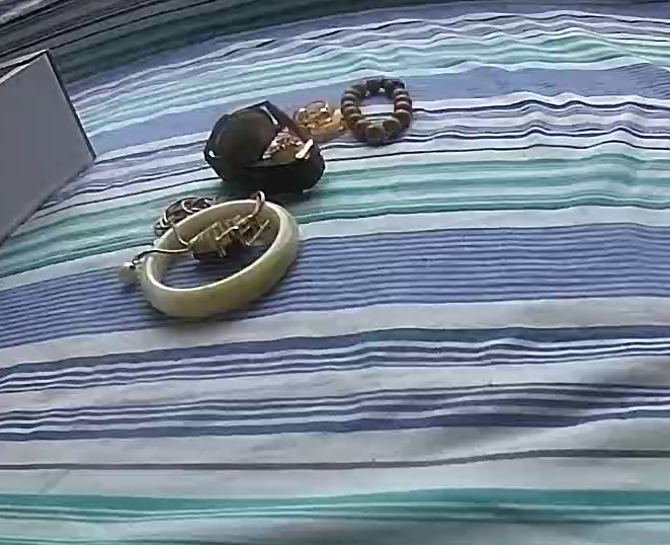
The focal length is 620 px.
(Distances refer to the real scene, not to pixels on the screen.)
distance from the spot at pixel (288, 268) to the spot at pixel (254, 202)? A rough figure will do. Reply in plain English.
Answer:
50 millimetres
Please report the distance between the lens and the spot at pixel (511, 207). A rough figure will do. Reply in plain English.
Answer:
It's roughly 291 millimetres from the lens.
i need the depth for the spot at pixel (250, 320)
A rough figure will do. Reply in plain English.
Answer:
About 263 millimetres.
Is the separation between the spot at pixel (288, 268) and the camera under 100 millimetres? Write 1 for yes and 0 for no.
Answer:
0
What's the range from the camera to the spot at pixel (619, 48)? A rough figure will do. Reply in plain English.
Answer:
About 440 millimetres.
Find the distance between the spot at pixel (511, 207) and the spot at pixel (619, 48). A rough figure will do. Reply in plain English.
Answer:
Just about 256 millimetres.
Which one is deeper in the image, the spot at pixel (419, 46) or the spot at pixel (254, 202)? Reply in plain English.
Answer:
The spot at pixel (419, 46) is the farther one.
